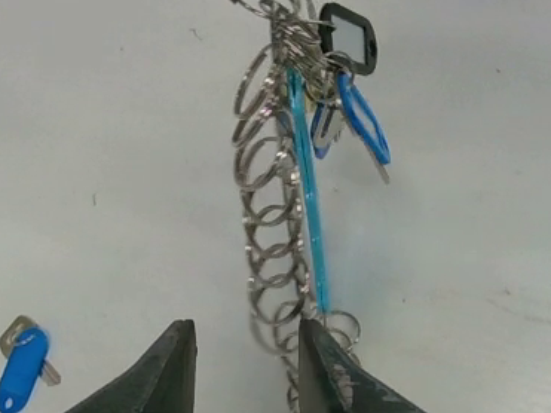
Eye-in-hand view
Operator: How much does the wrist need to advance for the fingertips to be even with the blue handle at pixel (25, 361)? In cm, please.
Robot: The blue handle at pixel (25, 361): 7.9cm.
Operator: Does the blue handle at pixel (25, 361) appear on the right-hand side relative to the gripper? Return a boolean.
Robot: false
